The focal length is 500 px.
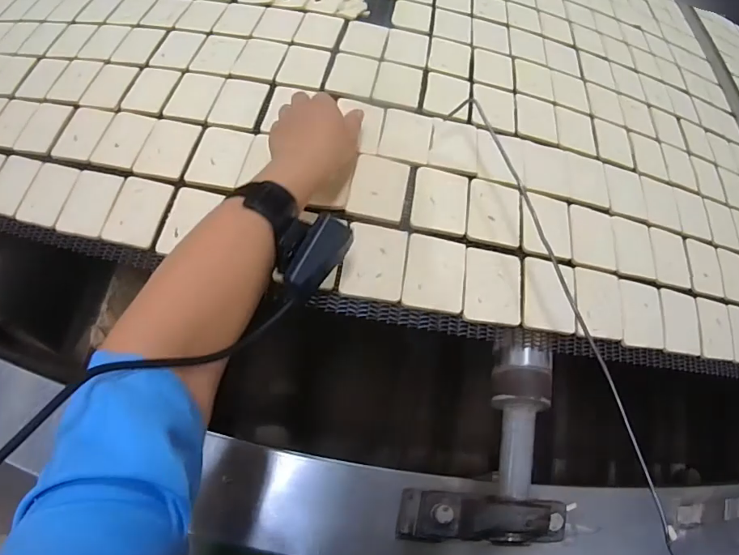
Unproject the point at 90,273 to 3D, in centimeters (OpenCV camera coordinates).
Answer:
(-45.1, -0.1, 71.7)

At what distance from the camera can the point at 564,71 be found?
26.60 inches

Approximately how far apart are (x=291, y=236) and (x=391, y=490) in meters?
0.331

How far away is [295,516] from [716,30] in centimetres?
140.1

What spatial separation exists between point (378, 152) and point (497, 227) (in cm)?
15.4

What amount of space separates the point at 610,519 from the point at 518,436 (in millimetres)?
277

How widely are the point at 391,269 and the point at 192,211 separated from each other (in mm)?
208

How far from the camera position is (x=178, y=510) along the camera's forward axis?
22.4cm

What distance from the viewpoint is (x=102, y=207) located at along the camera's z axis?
469 millimetres

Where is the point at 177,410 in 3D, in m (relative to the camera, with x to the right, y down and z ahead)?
(-0.105, 0.074, 0.252)

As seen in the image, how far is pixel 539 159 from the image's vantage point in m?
0.570

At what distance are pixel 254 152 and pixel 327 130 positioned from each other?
11.4 centimetres

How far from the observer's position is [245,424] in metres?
1.430

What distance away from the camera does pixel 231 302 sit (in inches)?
12.78

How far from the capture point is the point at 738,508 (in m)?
0.525

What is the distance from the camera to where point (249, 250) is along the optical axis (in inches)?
13.59

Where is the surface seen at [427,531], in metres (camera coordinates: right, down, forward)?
(0.054, 0.245, 0.433)

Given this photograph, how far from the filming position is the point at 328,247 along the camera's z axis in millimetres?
384
